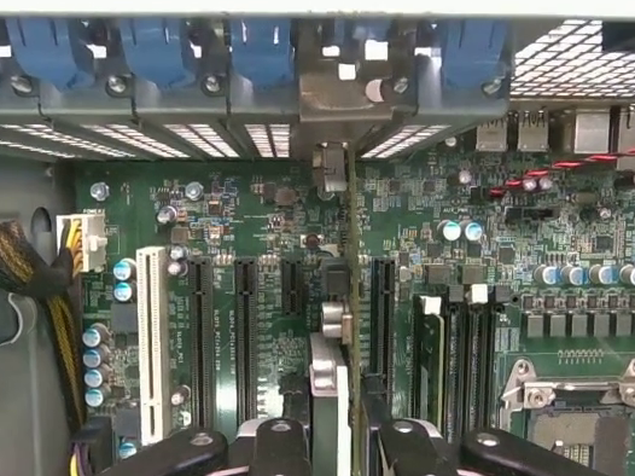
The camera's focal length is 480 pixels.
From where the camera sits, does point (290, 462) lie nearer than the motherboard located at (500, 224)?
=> Yes
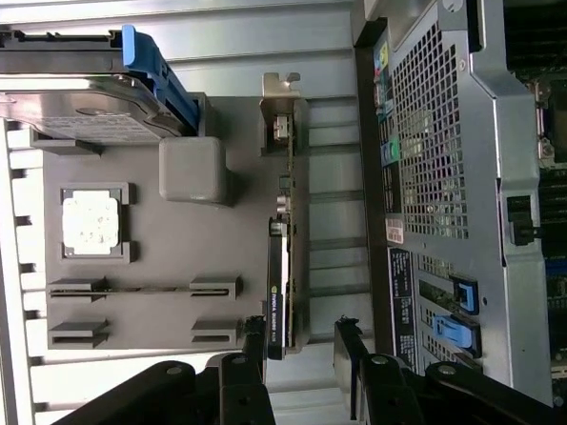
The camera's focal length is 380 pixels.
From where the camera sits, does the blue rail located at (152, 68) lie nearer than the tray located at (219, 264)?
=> Yes
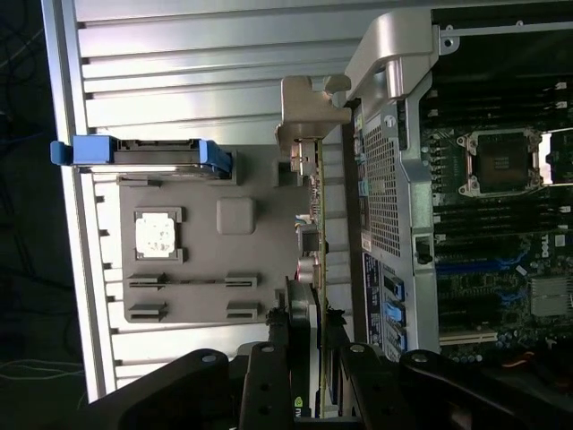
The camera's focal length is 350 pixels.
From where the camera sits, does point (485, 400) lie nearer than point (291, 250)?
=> Yes
